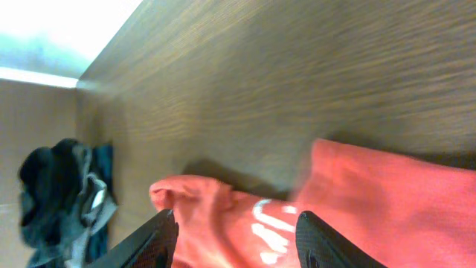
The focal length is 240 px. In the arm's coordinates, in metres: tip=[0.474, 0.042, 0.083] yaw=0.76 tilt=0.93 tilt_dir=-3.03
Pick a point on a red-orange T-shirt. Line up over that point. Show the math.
Red-orange T-shirt: pixel (357, 201)
Spot straight below the gripper: (324, 198)
Gap right in the picture ≈ 0.018 m
Gap up in the picture ≈ 0.001 m
Picture right, in the arm's axes = (cos(yaw), sin(yaw)) = (cos(0.76), sin(0.76)) = (0.725, 0.689)
Picture up, in the arm's axes = (-sin(yaw), cos(yaw)) = (-0.689, 0.725)
Move = gap right · picture right + gap up · picture up = 0.018 · (0.725, 0.689) + 0.001 · (-0.689, 0.725) = (0.012, 0.013) m
Goal = tip + move = (0.474, 0.042) + (0.012, 0.013) = (0.486, 0.055) m
Length of the move = √(0.012² + 0.013²) = 0.018 m
Lined up already (within 0.02 m)? 0.018 < 0.02, so yes
